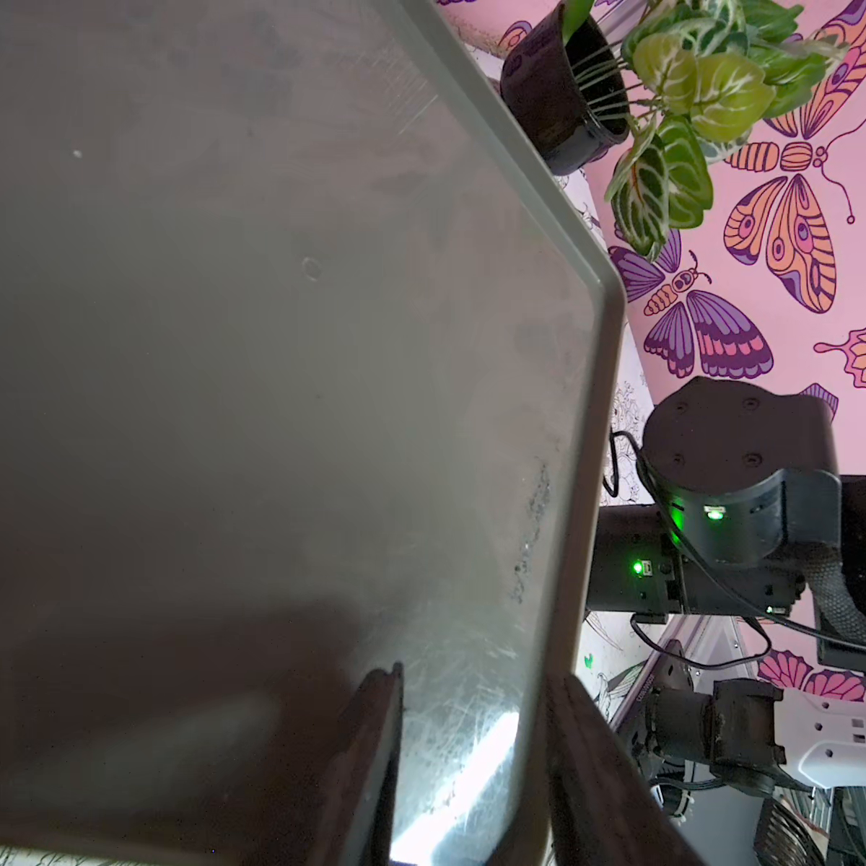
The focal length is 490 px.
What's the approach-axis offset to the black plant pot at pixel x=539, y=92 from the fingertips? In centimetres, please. approx. 32.5 centimetres
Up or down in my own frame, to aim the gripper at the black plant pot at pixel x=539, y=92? up
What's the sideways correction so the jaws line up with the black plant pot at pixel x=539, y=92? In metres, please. 0.042 metres to the right
